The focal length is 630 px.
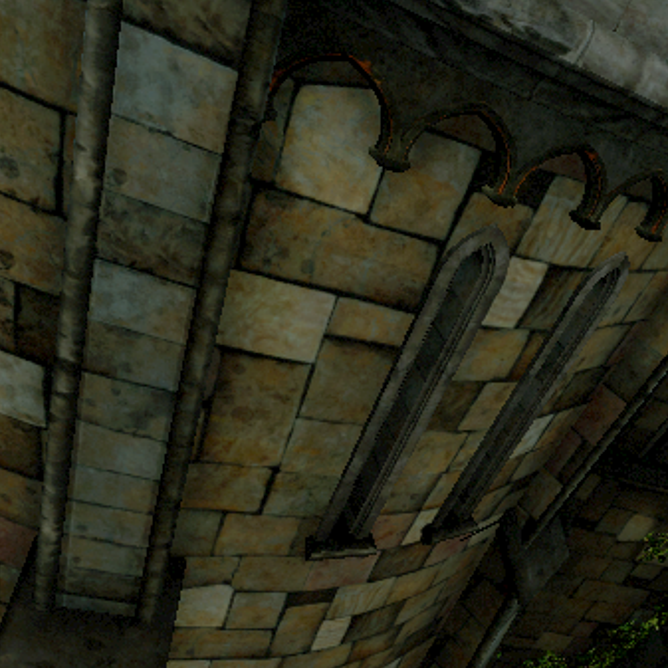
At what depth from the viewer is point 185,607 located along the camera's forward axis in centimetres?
470

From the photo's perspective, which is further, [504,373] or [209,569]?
[209,569]

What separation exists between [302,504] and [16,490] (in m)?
1.68

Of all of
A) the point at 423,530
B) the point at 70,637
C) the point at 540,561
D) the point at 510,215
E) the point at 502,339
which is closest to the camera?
the point at 510,215

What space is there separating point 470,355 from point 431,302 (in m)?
0.57

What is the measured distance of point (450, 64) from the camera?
8.64 feet

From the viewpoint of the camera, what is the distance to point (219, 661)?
5.12 meters

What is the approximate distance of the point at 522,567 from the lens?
570 cm

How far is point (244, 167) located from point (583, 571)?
7.90 m

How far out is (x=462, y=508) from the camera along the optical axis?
16.3 feet

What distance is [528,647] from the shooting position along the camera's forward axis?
9.01 metres

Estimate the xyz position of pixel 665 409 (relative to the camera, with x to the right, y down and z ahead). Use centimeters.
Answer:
(388, 86, 686)

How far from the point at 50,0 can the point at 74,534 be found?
2.61 metres

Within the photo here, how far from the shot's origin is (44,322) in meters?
3.42

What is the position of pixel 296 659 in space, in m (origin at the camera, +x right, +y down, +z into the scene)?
(-0.33, 2.86, 5.35)

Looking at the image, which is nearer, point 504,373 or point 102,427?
point 102,427

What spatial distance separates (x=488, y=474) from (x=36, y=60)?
364 cm

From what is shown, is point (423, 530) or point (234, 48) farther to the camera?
point (423, 530)

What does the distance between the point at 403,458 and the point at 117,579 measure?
191 cm

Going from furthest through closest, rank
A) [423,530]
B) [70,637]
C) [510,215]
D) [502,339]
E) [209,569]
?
1. [423,530]
2. [209,569]
3. [70,637]
4. [502,339]
5. [510,215]

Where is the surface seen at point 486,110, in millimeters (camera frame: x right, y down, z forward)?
(656, -920, 2750)

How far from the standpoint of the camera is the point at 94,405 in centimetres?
327

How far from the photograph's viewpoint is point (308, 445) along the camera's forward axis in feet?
12.8
